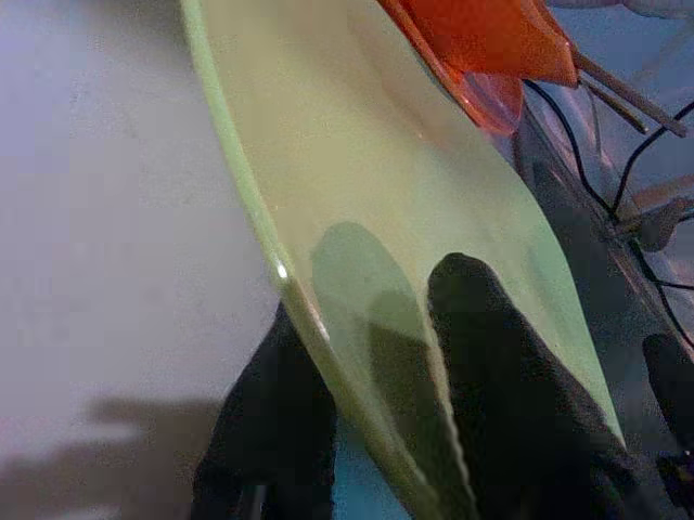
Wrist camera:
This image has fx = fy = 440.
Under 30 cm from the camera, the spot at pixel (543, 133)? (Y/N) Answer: N
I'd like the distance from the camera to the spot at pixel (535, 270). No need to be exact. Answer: The depth of the spot at pixel (535, 270) is 21 cm.
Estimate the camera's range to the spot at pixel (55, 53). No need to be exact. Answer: From where the picture was taken, the spot at pixel (55, 53) is about 10 cm away.
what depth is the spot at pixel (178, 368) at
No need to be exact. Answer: By my estimate, the spot at pixel (178, 368) is 9 cm from the camera.
